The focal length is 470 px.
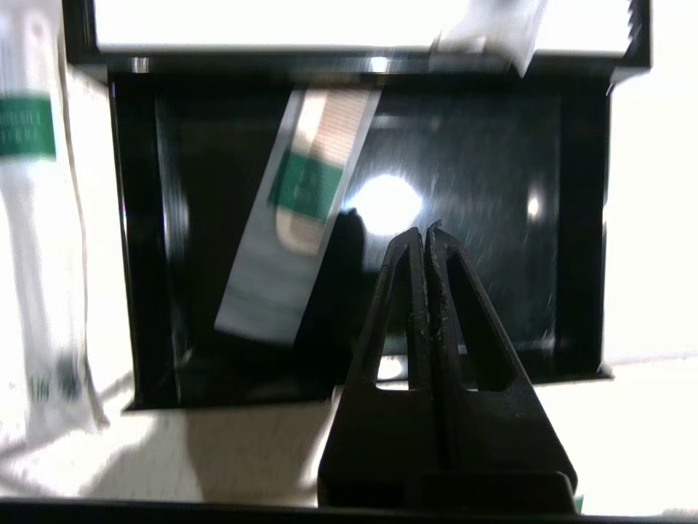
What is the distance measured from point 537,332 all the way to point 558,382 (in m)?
0.03

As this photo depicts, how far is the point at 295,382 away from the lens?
24.3 cm

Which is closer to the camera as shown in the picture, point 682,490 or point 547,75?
point 547,75

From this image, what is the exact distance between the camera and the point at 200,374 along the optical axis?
24.0 cm

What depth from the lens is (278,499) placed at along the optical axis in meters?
0.25

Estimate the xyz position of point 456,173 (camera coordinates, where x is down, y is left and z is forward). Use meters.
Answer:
(-0.046, -0.055, 0.239)

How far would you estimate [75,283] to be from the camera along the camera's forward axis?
230 millimetres

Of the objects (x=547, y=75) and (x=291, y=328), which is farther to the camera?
(x=291, y=328)

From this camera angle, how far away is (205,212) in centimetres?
23.3

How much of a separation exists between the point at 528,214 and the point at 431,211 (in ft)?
0.17

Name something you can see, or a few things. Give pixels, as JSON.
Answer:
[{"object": "pulled-out black drawer", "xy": [576, 219]}, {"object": "green band", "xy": [308, 186]}]

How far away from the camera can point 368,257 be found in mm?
242

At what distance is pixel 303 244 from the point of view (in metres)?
0.24

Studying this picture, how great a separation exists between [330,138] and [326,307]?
0.08 meters

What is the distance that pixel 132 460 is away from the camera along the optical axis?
0.798 feet

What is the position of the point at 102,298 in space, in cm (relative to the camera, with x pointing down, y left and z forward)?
(1.8, 12.0, 23.9)

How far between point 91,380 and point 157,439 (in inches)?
1.71
